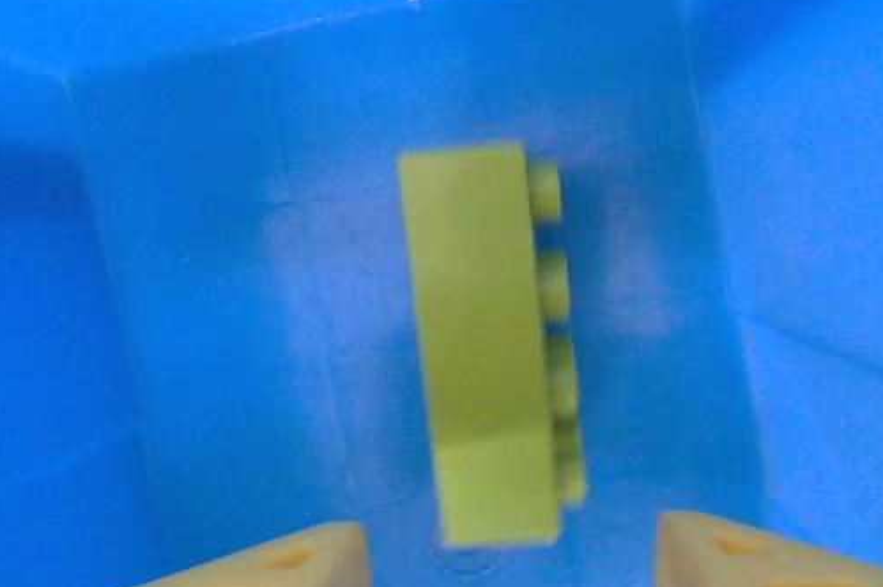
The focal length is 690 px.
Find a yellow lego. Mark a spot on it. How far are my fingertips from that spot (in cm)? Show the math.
Where the fingertips would meet: at (511, 548), depth ≈ 9.3 cm
Yellow lego: at (503, 391), depth ≈ 11.0 cm
Ahead = object depth - fingertip depth = 11.0 - 9.3 = 1.7 cm
Right of the fingertips ≈ -0.1 cm
Down from the fingertips ≈ -1.9 cm
Straight-line distance = √(ahead² + right² + down²) = √(1.7² + (-0.1)² + (-1.9)²) = 2.6 cm
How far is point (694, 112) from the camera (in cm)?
13.2
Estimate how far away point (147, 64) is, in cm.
13.7
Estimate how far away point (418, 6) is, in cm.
13.4
